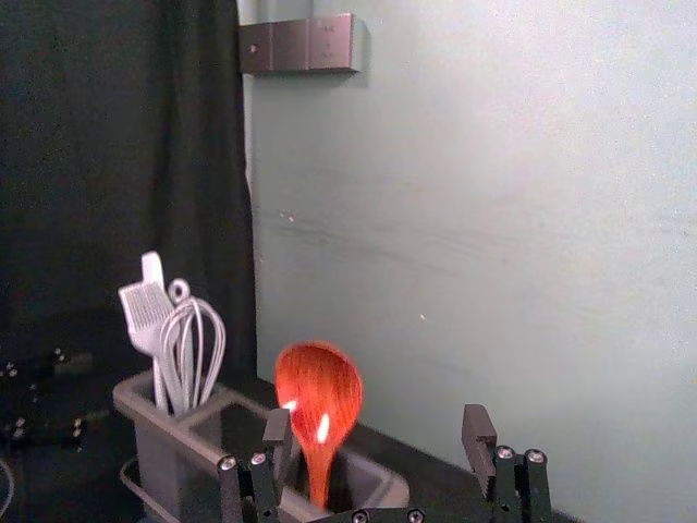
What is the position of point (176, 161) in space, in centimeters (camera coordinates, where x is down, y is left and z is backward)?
(-21.0, 35.6, -88.9)

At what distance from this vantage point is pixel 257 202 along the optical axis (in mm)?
993

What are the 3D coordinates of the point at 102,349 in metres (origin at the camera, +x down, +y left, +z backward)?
(0.147, 0.415, -0.721)

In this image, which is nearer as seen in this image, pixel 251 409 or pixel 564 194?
pixel 251 409

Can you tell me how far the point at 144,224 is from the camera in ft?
2.89

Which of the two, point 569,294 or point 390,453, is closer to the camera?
point 390,453

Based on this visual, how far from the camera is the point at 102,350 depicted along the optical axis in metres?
0.72

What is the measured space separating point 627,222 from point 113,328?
87.1 cm

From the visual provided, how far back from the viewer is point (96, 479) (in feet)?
1.47

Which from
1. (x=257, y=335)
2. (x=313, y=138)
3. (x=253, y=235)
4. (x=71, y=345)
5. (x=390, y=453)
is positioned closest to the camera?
(x=390, y=453)

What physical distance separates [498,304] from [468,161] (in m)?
0.25

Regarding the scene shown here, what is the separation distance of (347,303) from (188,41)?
609mm

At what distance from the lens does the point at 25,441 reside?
0.36 meters

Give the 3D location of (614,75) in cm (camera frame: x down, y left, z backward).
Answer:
(-25.9, -37.0, -58.9)

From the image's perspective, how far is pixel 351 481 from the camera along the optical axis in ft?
0.92

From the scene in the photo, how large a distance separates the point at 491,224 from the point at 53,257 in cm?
78.6

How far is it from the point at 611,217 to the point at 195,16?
2.678 ft

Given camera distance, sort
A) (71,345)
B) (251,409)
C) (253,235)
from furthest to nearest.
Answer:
(253,235), (71,345), (251,409)

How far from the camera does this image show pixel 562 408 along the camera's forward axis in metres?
0.73

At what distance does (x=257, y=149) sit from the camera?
3.135 feet

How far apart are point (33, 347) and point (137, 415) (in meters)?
0.54

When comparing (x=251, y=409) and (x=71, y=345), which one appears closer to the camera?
(x=251, y=409)

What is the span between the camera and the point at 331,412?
0.28 metres
